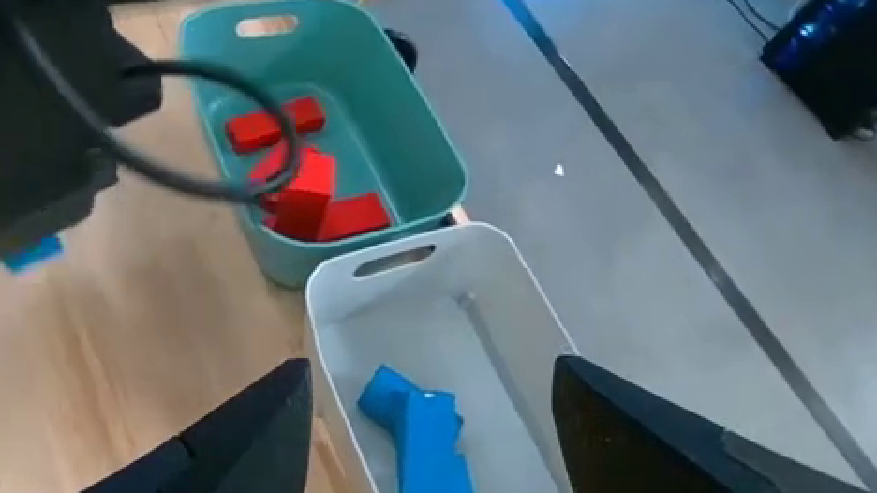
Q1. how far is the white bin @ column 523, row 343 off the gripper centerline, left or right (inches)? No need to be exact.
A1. Right 3 in.

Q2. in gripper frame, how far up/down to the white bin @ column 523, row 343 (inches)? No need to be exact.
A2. Down 5 in.

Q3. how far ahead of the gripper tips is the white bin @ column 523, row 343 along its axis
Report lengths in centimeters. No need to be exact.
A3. 26 cm.

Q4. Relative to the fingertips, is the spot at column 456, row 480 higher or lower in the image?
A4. Lower.

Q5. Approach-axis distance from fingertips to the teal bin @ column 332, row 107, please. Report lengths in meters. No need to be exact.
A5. 0.43 m.

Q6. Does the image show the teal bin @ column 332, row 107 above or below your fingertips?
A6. Above.

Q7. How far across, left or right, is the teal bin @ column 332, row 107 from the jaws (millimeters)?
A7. Left 53 mm.

